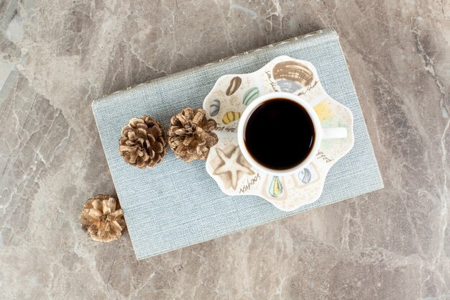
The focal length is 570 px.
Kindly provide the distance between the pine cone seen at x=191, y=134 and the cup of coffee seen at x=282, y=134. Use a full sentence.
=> The vector from the pine cone seen at x=191, y=134 to the cup of coffee seen at x=282, y=134 has a length of 3.0 inches.
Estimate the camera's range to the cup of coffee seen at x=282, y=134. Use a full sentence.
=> The cup of coffee seen at x=282, y=134 has a depth from the camera of 18.7 inches.
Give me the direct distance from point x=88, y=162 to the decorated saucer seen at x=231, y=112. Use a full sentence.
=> The distance of point x=88, y=162 from the decorated saucer seen at x=231, y=112 is about 7.0 inches.
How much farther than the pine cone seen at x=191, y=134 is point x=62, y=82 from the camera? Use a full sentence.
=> From the viewpoint, point x=62, y=82 is farther than the pine cone seen at x=191, y=134 by approximately 4.1 inches.
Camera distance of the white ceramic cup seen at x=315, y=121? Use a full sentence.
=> The white ceramic cup seen at x=315, y=121 lies at roughly 18.0 inches from the camera.
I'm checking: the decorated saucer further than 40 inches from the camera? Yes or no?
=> no
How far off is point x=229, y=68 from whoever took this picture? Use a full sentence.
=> Point x=229, y=68 appears at a camera distance of 21.0 inches.
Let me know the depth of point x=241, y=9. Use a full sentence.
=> The distance from the camera to point x=241, y=9 is 23.0 inches.
